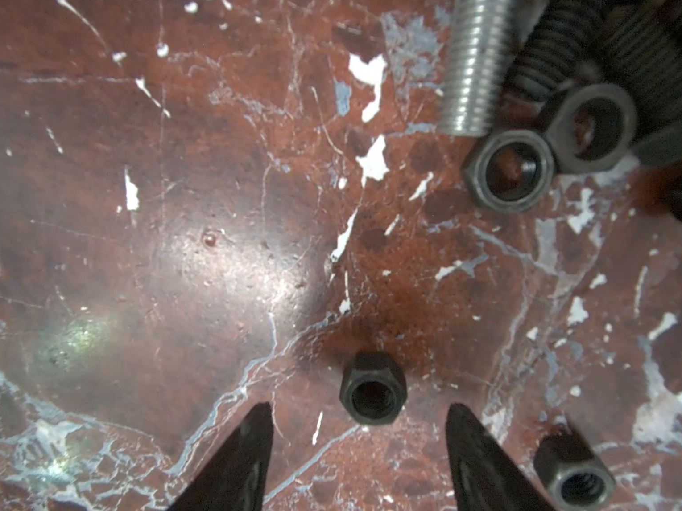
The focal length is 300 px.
right or left: where does the dark nut located at (507,186) have to go to get to the black nut located at (374,393)?
left
If the gripper has to get closer to the dark nut located at (507,186), which way should it move vertically in the image, down or up?
up
Say the robot moves its gripper 6.2 cm forward in the direction it's pointing. Would the fingertips end up past where they'd be level with the dark nut located at (507,186)? Reply YES or NO.
YES
If the robot picked up the black nut located at (374,393) and carried it over to the dark nut located at (507,186), would it move up or down in the image?
up
